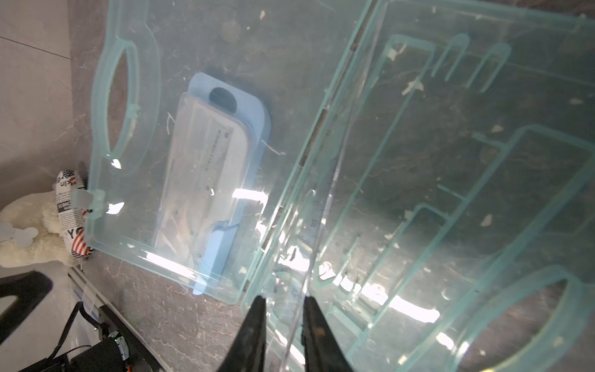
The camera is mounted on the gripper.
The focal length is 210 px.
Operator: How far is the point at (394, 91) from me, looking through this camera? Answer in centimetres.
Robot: 12.9 centimetres.
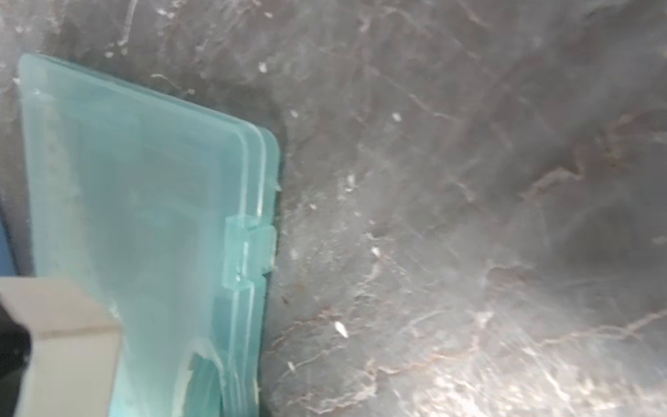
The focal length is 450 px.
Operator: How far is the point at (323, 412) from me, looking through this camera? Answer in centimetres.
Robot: 17.9 centimetres.
